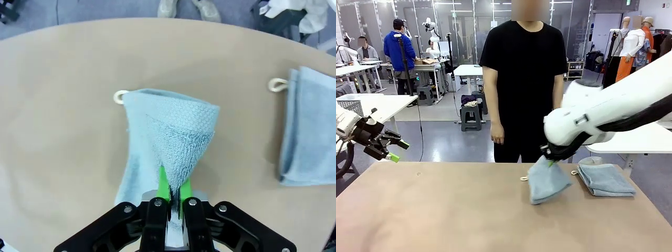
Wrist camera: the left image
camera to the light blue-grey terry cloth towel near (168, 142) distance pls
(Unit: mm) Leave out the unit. 134
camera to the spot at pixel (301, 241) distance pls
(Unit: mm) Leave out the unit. 268
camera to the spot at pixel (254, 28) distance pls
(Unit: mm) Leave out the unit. 1057
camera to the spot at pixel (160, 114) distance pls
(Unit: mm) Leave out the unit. 135
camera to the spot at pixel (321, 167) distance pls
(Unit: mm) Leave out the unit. 232
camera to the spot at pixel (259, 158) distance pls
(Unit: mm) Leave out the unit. 267
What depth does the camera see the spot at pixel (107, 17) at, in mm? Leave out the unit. 1150
